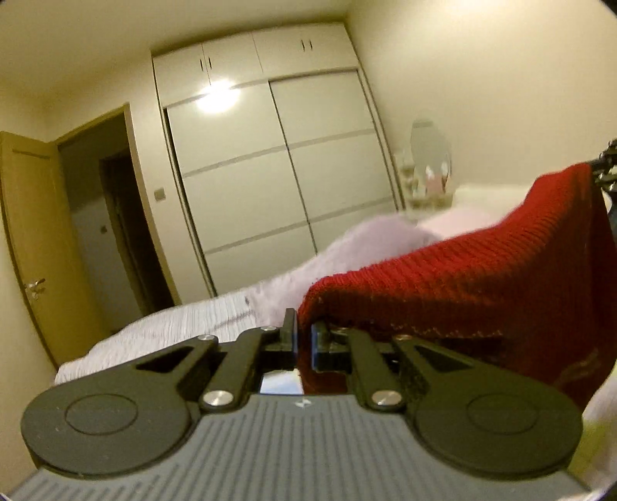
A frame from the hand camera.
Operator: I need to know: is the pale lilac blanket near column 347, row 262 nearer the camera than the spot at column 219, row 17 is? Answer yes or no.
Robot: Yes
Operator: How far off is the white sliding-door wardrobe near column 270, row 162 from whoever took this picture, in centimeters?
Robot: About 206.3 centimeters from the camera.
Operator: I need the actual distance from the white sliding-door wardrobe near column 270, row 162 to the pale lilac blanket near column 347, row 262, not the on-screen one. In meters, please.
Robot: I get 1.335 meters.
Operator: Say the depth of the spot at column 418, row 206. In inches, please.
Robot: Maybe 83.9 inches.
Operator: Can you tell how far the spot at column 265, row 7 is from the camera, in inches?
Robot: 67.8 inches or so.
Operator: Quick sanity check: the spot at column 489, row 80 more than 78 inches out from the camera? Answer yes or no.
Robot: No
